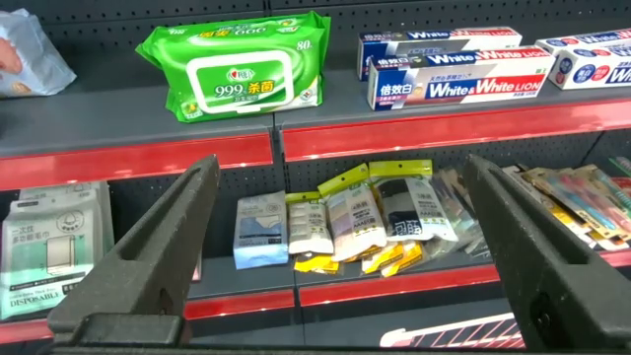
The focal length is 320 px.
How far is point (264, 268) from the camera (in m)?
0.764
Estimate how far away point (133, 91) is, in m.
0.490
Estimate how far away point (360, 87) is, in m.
0.490
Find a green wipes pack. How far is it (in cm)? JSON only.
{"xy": [242, 65], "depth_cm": 37.0}
